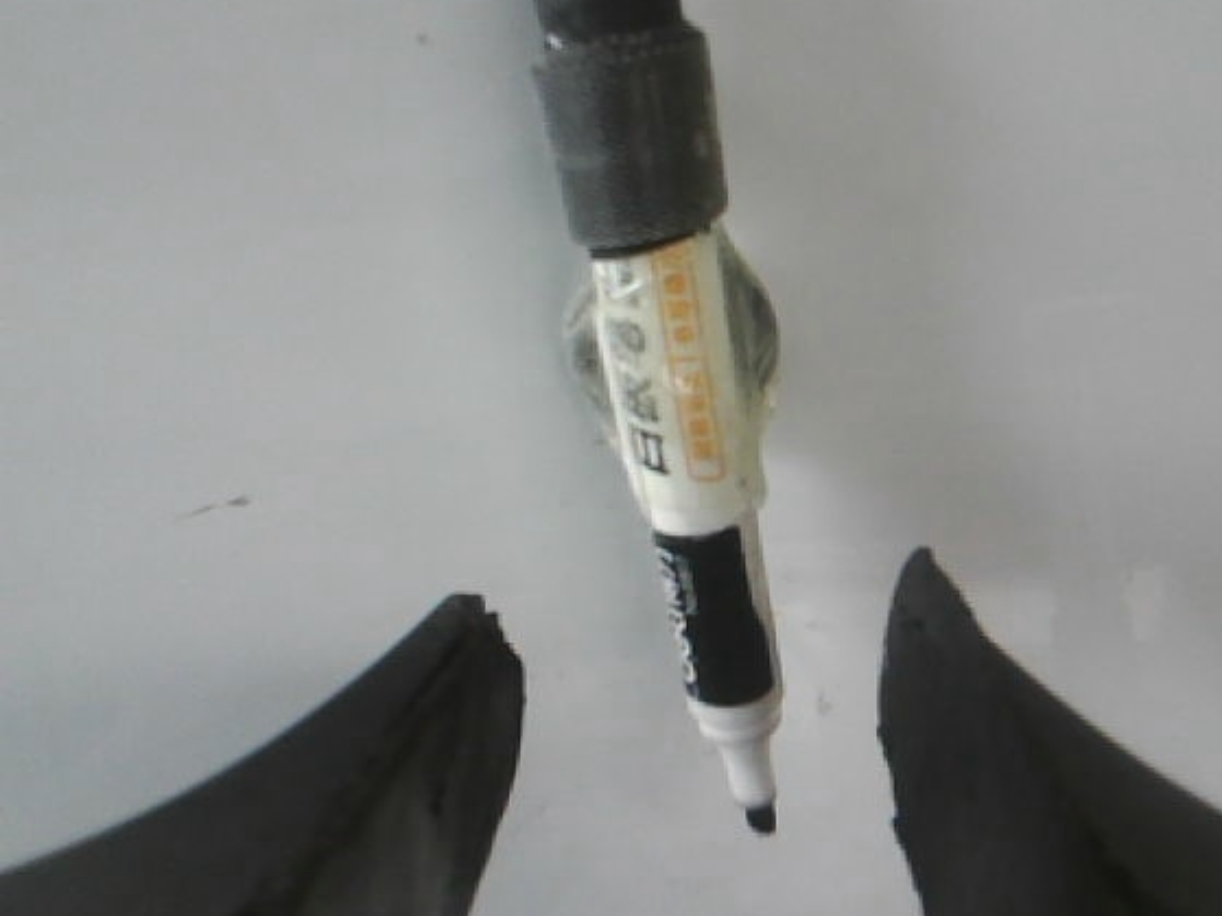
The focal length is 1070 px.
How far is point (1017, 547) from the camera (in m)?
0.185
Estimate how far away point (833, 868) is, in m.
0.217
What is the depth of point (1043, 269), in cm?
16.2
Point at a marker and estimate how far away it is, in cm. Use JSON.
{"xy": [672, 333], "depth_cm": 13.7}
